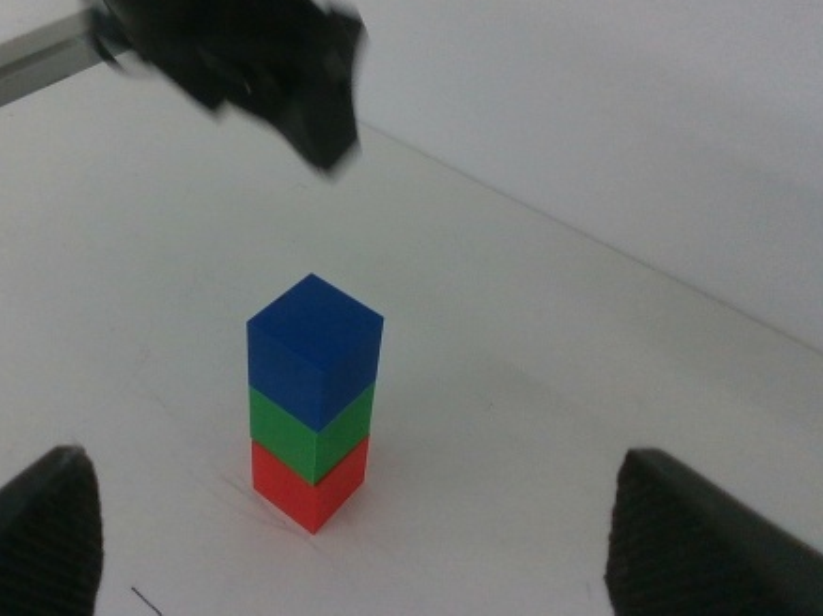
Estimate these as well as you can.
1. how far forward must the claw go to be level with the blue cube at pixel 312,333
28.9 cm or so.
